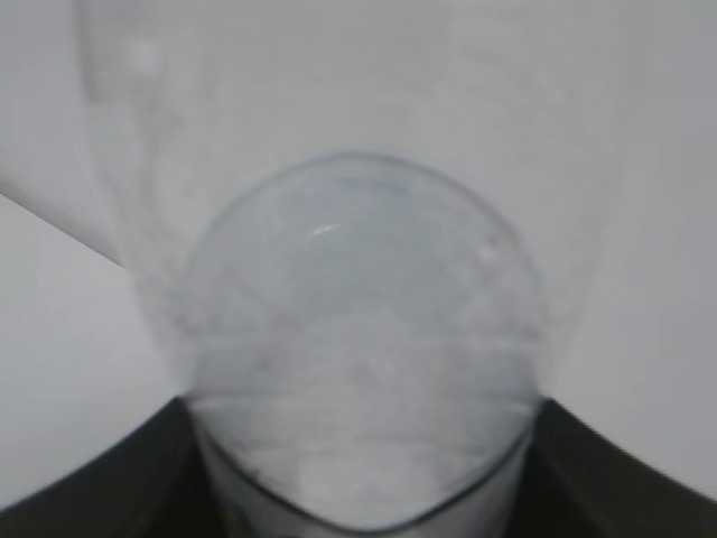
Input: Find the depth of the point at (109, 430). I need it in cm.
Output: 37.7 centimeters.
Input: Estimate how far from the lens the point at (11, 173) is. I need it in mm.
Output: 524 millimeters.
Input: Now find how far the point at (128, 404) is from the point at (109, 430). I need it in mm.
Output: 25 millimeters.
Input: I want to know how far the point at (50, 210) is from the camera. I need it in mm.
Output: 536 millimeters.
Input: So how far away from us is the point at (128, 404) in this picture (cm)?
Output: 39.8 centimeters.
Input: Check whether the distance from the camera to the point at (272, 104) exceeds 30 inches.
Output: No.
